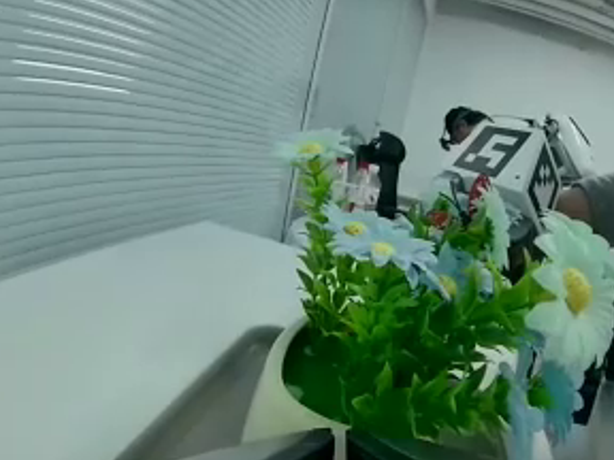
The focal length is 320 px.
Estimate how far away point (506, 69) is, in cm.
257.6
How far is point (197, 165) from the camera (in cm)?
68.3
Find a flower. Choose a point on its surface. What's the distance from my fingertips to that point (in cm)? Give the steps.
Where the fingertips would meet: at (363, 420), depth ≈ 11.0 cm
Flower: at (329, 145), depth ≈ 13.9 cm
Ahead = object depth - fingertip depth = 13.9 - 11.0 = 2.9 cm
Right of the fingertips ≈ -1.3 cm
Down from the fingertips ≈ -11.0 cm
Total distance = sqrt(ahead^2 + right^2 + down^2) = sqrt(2.9^2 + (-1.3)^2 + (-11.0)^2) = 11.4 cm
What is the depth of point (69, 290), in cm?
30.3
